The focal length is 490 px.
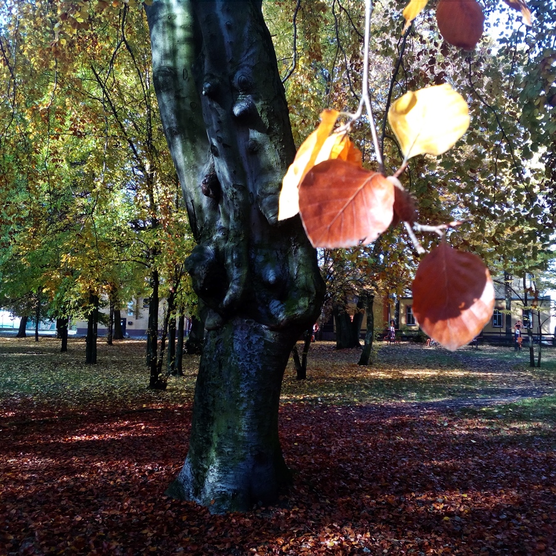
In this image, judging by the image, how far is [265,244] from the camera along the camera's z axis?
12.8ft

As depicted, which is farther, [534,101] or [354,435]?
[354,435]

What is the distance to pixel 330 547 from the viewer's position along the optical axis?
3711 millimetres

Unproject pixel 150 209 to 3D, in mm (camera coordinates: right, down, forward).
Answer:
(-2559, -1382, 9812)

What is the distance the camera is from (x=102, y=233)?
41.3 feet

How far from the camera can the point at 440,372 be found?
57.7 feet

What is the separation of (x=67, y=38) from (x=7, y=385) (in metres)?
9.34

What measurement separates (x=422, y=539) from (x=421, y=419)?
18.6ft

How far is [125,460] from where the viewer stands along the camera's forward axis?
5.75 metres

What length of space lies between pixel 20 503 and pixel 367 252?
25.4ft

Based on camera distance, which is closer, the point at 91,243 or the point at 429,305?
the point at 429,305

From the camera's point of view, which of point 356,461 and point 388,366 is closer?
point 356,461

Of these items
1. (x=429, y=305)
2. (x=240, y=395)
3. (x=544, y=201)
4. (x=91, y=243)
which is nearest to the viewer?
(x=429, y=305)

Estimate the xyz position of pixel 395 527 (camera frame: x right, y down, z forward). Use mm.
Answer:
(1002, 2122, 4164)

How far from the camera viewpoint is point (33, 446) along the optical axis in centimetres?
654

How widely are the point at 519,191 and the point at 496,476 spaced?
3.54 meters

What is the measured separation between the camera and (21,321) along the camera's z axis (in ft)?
109

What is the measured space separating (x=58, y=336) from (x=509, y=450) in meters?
31.6

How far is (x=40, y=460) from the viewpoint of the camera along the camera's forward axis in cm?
582

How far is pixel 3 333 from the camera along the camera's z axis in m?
38.2

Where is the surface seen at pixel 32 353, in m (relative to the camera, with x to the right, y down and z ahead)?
(-10.89, 3.33, 21.70)

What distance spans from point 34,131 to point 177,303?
5929 mm

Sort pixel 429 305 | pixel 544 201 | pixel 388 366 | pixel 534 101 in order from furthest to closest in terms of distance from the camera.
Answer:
pixel 388 366
pixel 544 201
pixel 534 101
pixel 429 305
